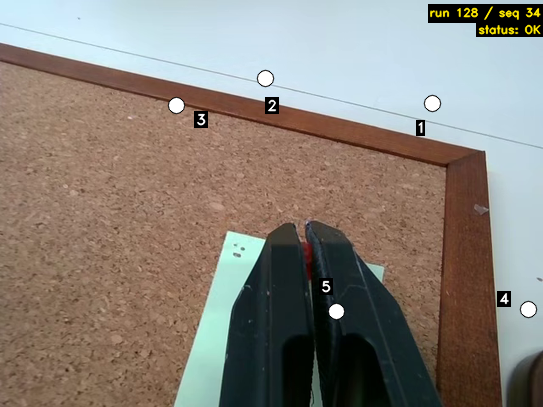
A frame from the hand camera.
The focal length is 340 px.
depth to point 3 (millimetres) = 198
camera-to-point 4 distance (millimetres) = 131
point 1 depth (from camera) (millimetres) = 223
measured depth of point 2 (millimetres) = 243
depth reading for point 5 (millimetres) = 63
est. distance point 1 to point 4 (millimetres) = 143
